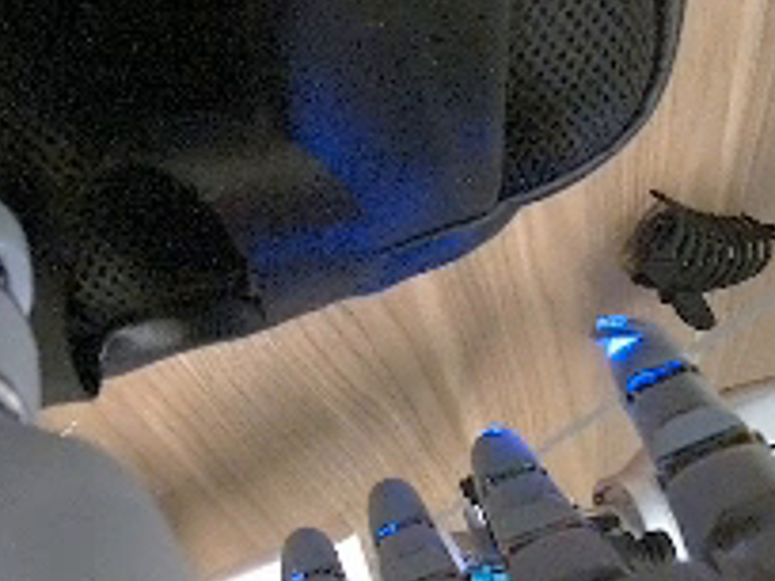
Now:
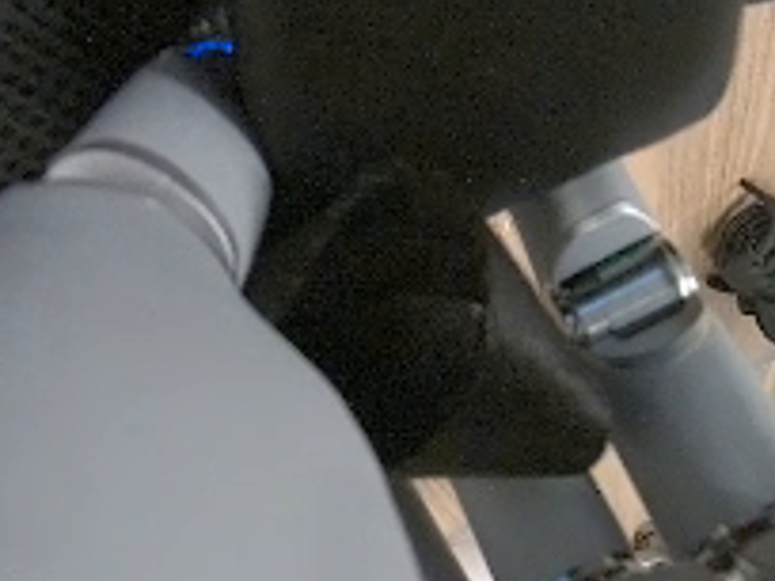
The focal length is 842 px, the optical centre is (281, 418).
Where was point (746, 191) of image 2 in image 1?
[657, 200]
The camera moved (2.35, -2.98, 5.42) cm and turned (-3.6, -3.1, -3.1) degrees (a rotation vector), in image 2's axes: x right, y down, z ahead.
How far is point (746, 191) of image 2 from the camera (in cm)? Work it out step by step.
In image 1: (657, 200)
Lens distortion: small, but non-square pixels can throw off triangulation
Estimated depth ≈ 36.2 cm
